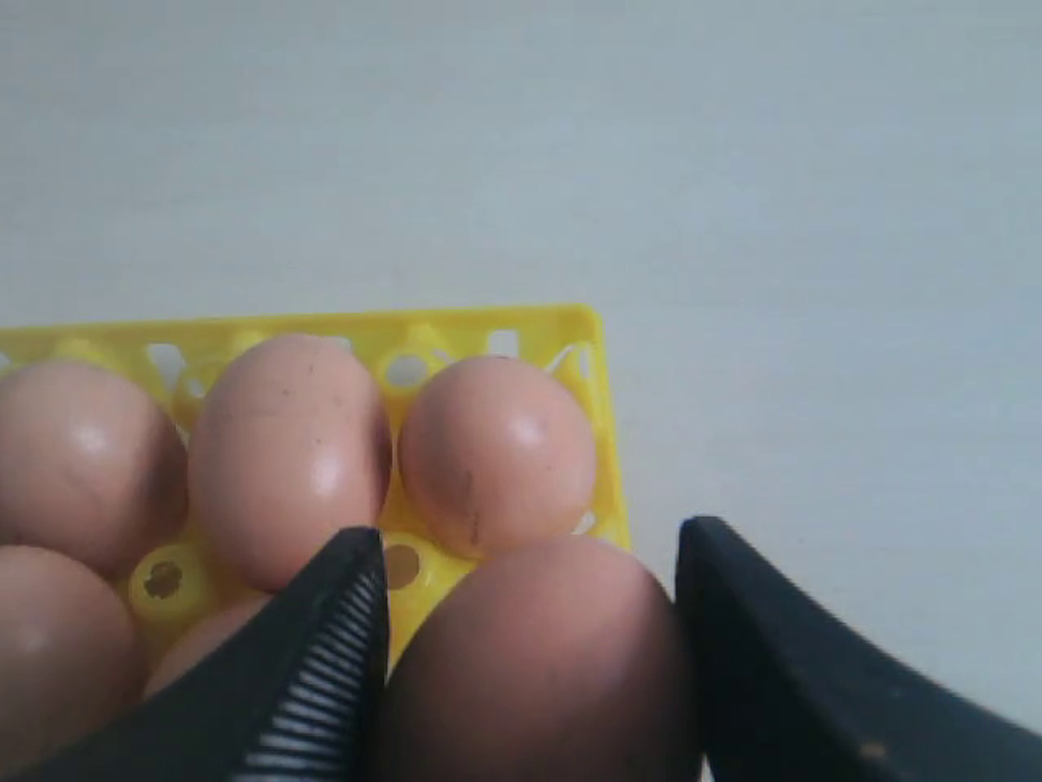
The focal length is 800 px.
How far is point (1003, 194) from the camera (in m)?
0.28
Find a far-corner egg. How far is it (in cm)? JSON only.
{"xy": [497, 458], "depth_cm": 15.7}
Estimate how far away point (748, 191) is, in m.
0.28
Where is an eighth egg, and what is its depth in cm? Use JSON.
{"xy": [529, 668], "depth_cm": 9.4}
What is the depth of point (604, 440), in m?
0.18
